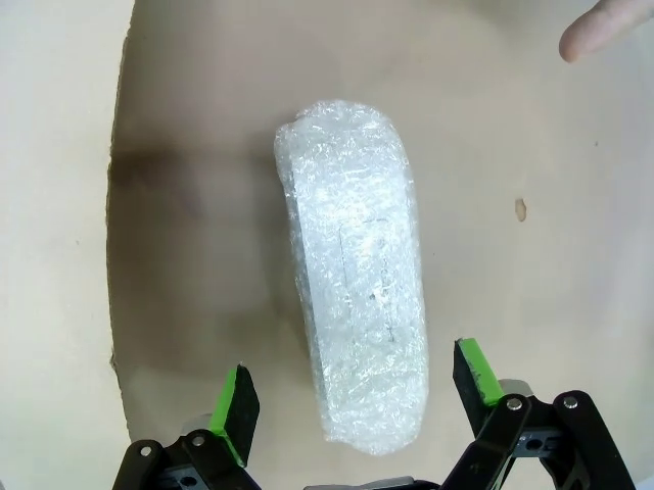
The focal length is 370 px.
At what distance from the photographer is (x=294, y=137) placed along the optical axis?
14.9 cm

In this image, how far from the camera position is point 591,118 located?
0.228m

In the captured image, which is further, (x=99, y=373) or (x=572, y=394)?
(x=99, y=373)

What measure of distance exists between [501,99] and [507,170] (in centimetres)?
5.0

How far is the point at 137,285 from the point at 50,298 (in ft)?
0.366

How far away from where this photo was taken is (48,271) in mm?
114

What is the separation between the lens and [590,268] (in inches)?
9.82

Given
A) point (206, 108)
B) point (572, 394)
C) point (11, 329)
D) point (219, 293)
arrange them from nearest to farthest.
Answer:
point (572, 394)
point (11, 329)
point (206, 108)
point (219, 293)

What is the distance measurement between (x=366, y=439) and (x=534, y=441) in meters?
0.102

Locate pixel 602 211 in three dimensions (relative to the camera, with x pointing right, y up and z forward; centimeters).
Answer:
(22.5, 3.0, 24.2)

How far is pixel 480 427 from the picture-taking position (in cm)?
10.1

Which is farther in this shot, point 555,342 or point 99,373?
point 555,342

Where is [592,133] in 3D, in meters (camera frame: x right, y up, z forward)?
(0.211, 0.092, 0.230)

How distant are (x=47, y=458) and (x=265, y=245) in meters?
0.184

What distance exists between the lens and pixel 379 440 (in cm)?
17.0

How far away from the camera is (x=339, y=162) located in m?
0.146

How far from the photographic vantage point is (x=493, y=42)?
214mm

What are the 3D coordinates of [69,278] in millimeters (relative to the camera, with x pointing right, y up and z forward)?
(-96, -11, 115)

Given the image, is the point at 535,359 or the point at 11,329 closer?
the point at 11,329

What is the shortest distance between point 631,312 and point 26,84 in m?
0.458

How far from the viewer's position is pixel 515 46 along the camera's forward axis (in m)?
0.215

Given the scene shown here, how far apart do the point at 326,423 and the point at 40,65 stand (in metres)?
0.206

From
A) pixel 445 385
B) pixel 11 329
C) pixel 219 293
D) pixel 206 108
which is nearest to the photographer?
pixel 11 329
